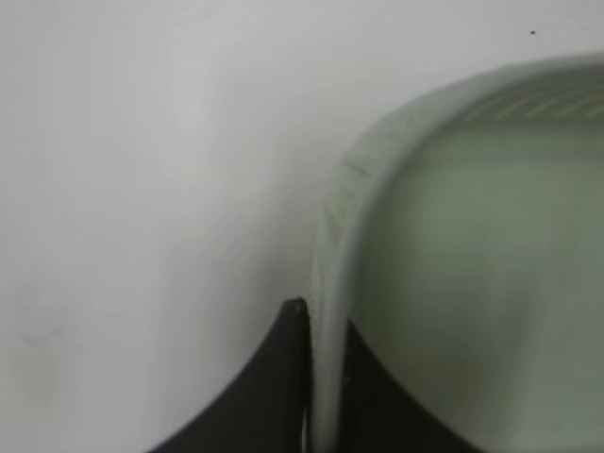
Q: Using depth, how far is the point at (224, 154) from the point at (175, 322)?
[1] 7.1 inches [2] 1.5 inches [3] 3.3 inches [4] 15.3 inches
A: 3
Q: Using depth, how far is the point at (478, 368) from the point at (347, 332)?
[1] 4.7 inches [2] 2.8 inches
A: 1
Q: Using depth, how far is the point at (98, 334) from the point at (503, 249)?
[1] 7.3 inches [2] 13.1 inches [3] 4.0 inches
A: 1
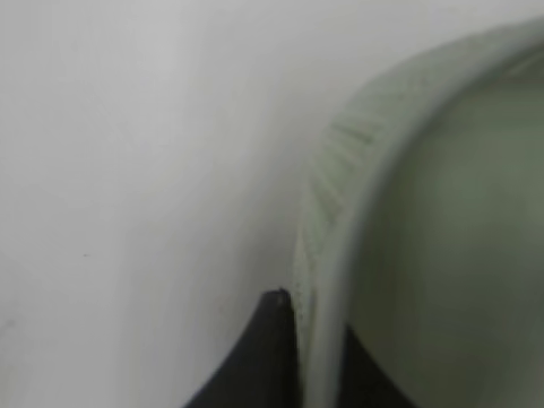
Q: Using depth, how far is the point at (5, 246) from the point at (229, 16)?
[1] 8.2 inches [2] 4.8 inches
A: 2
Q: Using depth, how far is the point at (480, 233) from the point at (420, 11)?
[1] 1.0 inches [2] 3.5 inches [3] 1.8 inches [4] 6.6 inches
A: 2
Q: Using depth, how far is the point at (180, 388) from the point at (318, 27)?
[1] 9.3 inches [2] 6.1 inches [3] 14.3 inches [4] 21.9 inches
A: 2
